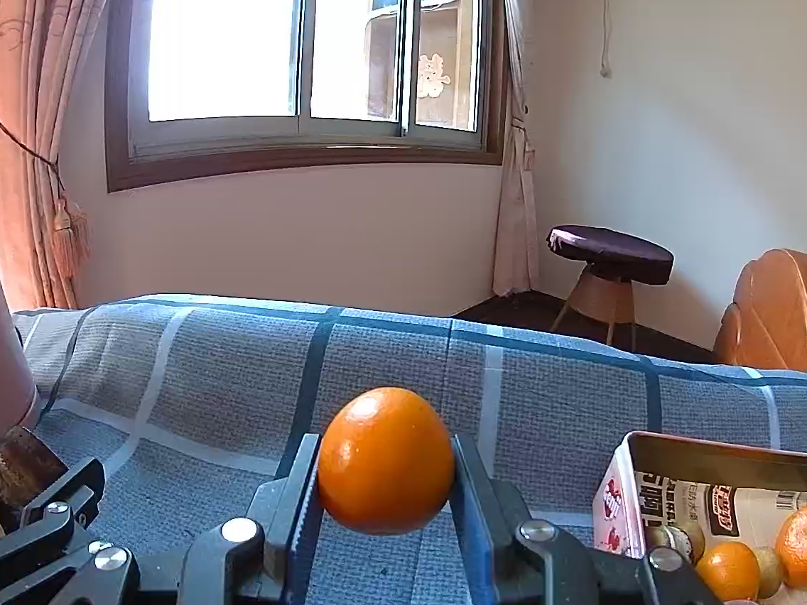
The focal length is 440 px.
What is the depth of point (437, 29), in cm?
159.7
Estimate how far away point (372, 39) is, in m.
1.365
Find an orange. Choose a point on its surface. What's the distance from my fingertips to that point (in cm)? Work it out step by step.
Where the fingertips would meet: pixel (386, 454), depth ≈ 12.9 cm
Orange: pixel (384, 474), depth ≈ 9.3 cm
Ahead = object depth - fingertip depth = 9.3 - 12.9 = -3.6 cm
Right of the fingertips ≈ -0.1 cm
Down from the fingertips ≈ -0.6 cm
Straight-line distance = sqrt(ahead^2 + right^2 + down^2) = sqrt((-3.6)^2 + (-0.1)^2 + (-0.6)^2) = 3.7 cm
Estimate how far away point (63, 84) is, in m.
0.560
